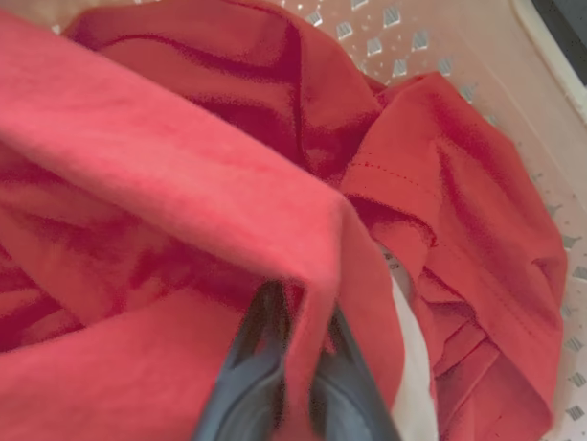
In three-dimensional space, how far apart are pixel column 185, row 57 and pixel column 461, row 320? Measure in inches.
approx 5.2 inches

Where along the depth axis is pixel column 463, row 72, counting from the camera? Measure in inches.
I'd estimate 6.4 inches.

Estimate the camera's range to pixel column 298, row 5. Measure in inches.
6.6 inches.

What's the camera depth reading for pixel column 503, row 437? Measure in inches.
Maybe 6.5 inches.

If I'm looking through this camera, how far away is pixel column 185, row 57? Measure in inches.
About 5.8 inches from the camera.

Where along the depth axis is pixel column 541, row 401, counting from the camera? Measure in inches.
6.5 inches.

